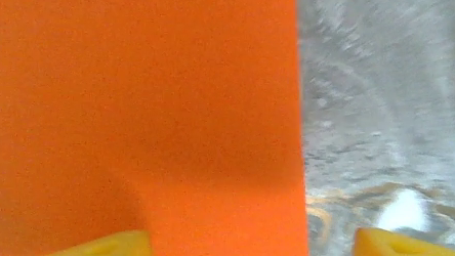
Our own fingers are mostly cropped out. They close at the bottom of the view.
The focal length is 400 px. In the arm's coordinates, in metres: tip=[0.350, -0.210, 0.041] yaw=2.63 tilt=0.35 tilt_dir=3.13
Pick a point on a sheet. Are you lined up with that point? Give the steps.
Sheet: at (96, 29)
Where the gripper would land: (229, 209)
Gap right in the image ≈ -0.028 m
Gap up in the image ≈ 0.051 m
Image right, in the arm's axes = (cos(yaw), sin(yaw)) = (cos(2.63), sin(2.63)) = (-0.872, 0.490)
Image up, in the arm's axes = (-sin(yaw), cos(yaw)) = (-0.490, -0.872)
Move = gap right × image right + gap up × image up = -0.028 × (-0.872, 0.490) + 0.051 × (-0.490, -0.872) = (-0.001, -0.058) m
Goal = tip + move = (0.350, -0.210) + (-0.001, -0.058) = (0.349, -0.268) m
Distance to move = √((-0.001)² + (-0.058)²) = 0.058 m
Lined up (within 0.02 m)? 0.058 ≥ 0.02, so no
